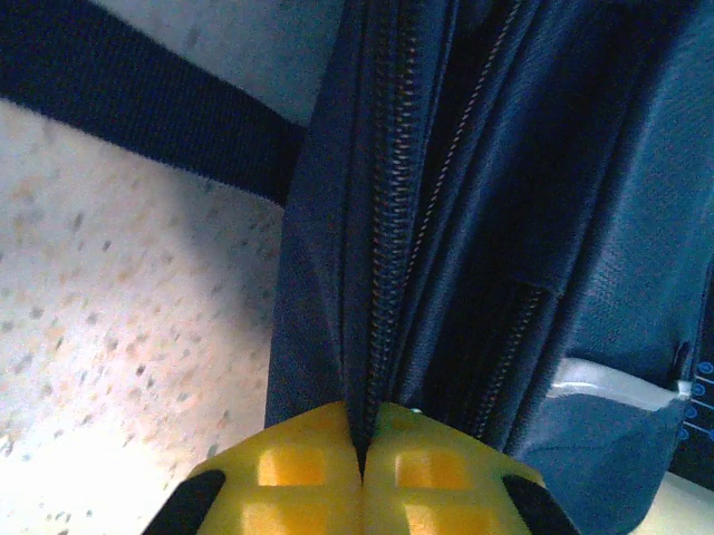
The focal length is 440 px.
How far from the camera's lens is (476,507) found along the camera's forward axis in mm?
57

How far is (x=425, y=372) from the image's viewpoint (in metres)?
0.103

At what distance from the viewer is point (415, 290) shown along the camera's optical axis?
0.301 feet

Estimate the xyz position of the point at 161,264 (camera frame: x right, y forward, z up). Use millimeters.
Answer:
(-50, 110, 1)

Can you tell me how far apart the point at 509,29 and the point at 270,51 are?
0.061m

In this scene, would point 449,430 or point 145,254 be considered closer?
point 449,430

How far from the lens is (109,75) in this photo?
0.091 meters

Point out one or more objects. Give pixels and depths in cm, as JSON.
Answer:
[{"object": "black strap", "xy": [135, 106], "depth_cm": 9.6}, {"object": "zipper track", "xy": [385, 256], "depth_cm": 7.2}]

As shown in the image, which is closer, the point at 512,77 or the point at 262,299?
the point at 512,77

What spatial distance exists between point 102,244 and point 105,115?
29mm

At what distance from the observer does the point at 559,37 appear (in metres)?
0.096

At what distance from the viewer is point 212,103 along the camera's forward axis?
108 mm

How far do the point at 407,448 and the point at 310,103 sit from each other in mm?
100

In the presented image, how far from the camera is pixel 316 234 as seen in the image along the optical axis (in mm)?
92

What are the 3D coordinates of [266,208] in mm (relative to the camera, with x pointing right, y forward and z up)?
(-27, 128, 17)

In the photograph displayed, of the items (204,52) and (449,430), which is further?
(204,52)

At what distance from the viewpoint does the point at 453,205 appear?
0.092 meters
